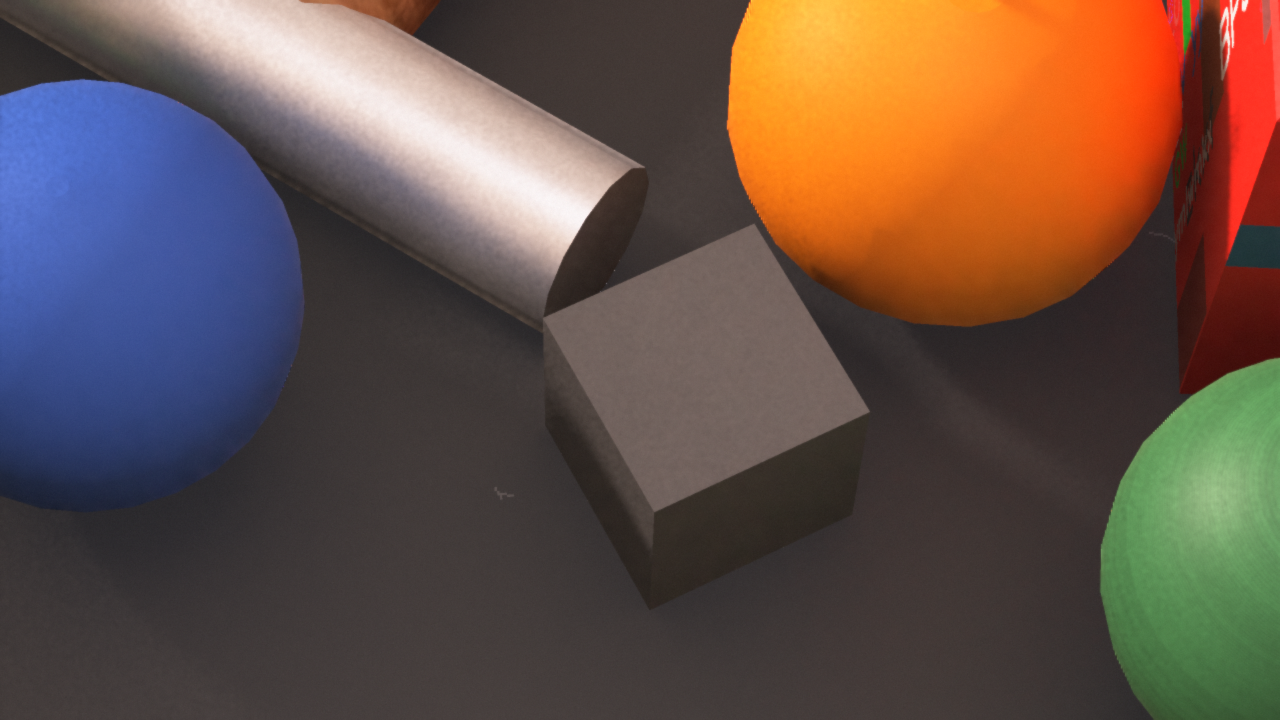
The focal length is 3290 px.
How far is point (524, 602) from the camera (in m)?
0.445
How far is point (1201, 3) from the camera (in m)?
0.458
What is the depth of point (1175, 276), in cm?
47.0
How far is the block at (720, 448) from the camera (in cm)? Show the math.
Physical size ≈ 4.3 cm
Endpoints: (639, 275), (770, 552)
Size in pixels = √((770 − 639)² + (552 − 275)²) = 306 px
Distance from the camera = focal length × physical size / size in pixels = 3290 × 4.3 / 306 = 46.2 cm
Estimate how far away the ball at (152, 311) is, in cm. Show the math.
Physical size ≈ 5.3 cm
Endpoints: (152, 92), (152, 500)
Size in pixels = 500 − 92 = 408 px
Distance from the camera = focal length × physical size / size in pixels = 3290 × 5.3 / 408 = 42.7 cm
